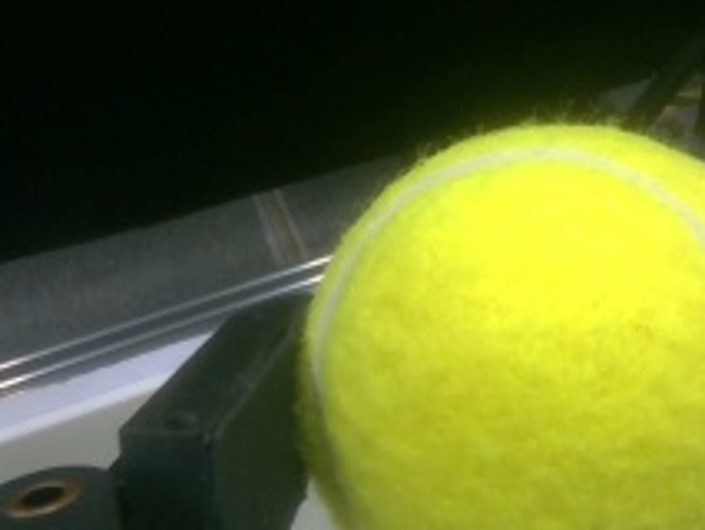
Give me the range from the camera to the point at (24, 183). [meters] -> 1.147
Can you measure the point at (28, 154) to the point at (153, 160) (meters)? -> 0.161
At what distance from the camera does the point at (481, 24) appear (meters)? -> 1.112
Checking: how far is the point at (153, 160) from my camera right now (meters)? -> 1.166
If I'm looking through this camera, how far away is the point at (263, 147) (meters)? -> 1.194
